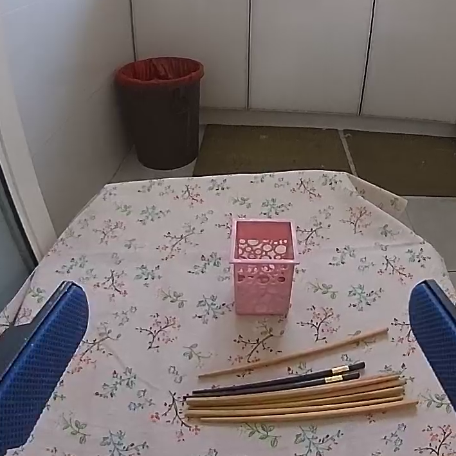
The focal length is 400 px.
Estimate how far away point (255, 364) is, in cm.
41.9
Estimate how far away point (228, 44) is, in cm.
126.9
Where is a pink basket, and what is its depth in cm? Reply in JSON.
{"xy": [270, 282], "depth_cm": 44.5}
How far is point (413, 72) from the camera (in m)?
1.28
